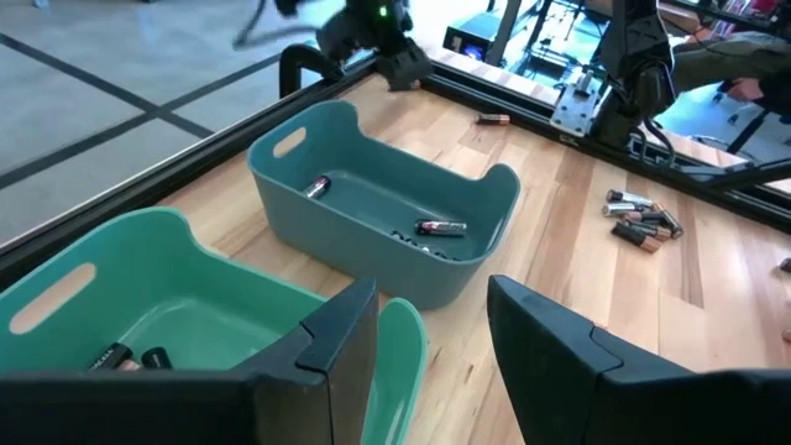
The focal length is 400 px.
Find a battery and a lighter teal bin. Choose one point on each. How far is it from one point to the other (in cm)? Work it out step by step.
Battery: pixel (427, 228), depth ≈ 38.0 cm
Lighter teal bin: pixel (391, 189), depth ≈ 41.7 cm
Gap across the image ≈ 5.3 cm
Depth gap = 41.7 - 38.0 = 3.7 cm
Total distance = sqrt(gap across the image^2 + depth gap^2) = sqrt(5.3^2 + 3.7^2) = 6.5 cm
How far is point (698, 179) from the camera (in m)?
0.519
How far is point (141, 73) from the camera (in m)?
2.108
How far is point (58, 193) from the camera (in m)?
1.431
